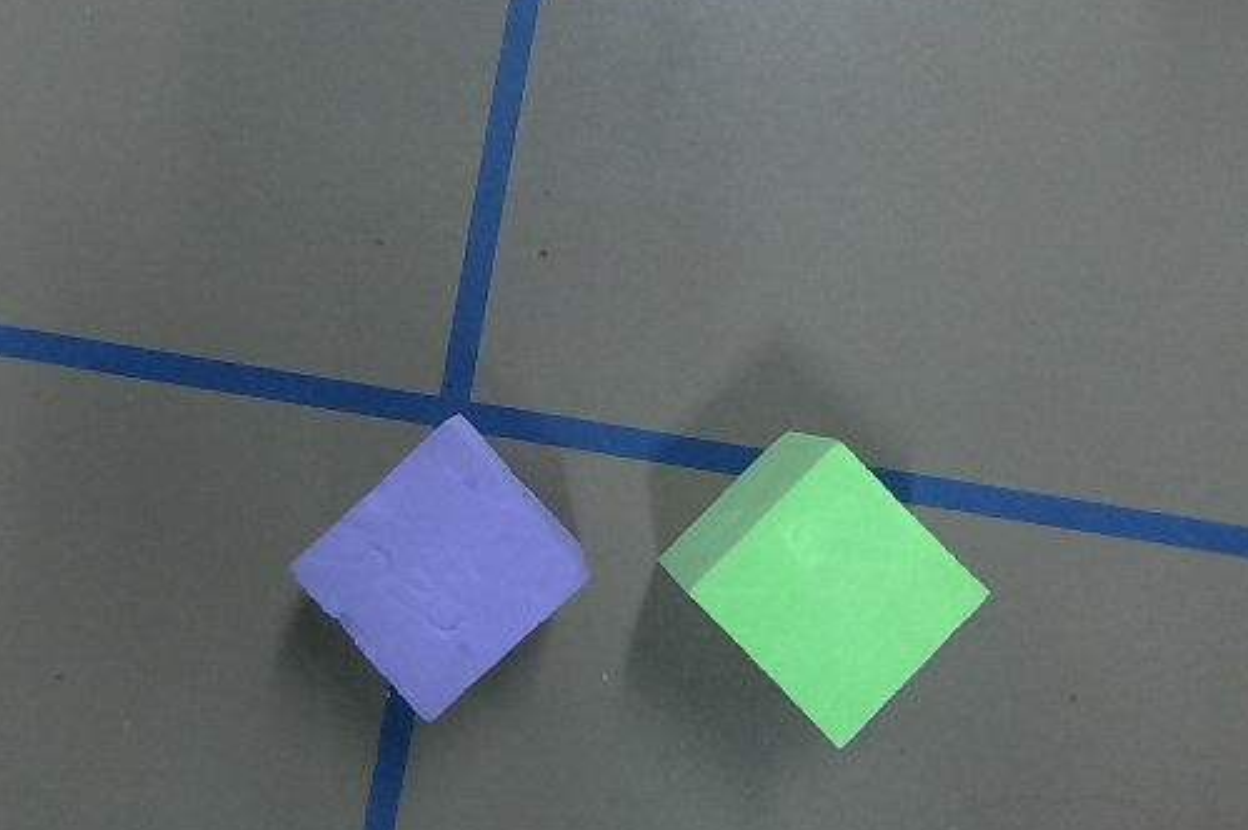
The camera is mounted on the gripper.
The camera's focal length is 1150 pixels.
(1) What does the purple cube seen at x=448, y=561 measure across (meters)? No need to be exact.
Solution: 0.06 meters
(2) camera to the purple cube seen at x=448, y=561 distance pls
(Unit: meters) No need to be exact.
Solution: 0.32 meters
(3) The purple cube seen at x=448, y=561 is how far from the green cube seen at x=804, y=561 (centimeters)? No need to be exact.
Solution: 10 centimeters
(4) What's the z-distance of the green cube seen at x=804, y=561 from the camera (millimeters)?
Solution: 318 millimeters
